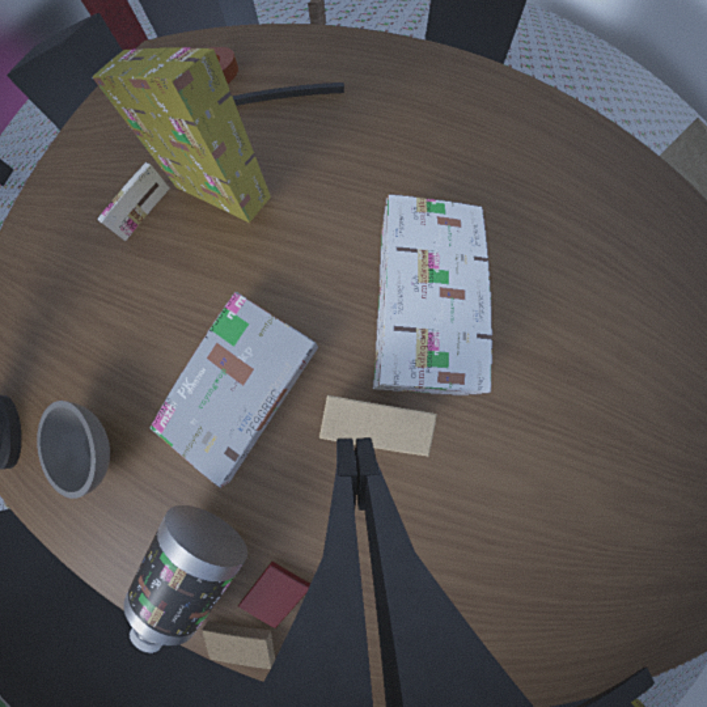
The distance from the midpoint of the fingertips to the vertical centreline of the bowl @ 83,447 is 23 cm.
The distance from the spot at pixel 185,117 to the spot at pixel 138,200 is 15 cm.
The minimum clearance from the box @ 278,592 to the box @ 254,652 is 1 cm.
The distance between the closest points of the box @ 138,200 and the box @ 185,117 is 1 cm.
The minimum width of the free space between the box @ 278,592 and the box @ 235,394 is 7 cm.
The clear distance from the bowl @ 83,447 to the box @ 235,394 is 5 cm.
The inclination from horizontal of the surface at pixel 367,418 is 0 degrees.
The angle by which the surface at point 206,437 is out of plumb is 90 degrees.
